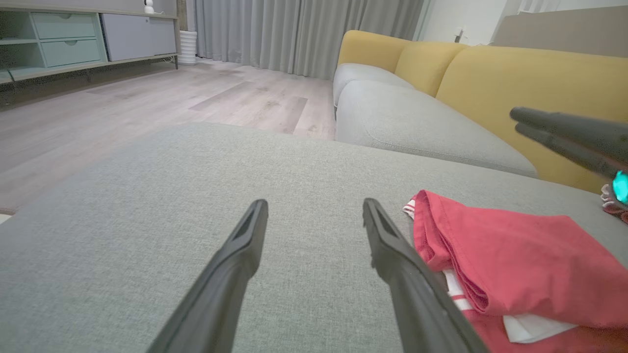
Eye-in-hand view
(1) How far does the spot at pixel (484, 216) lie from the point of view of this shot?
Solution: 26.4 centimetres.
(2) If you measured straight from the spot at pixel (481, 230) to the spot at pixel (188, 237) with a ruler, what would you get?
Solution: 29.0 centimetres.
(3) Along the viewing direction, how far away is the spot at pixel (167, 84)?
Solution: 203.0 centimetres.
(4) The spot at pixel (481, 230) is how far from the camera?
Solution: 23.9 centimetres.
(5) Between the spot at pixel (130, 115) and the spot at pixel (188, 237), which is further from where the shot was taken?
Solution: The spot at pixel (130, 115).
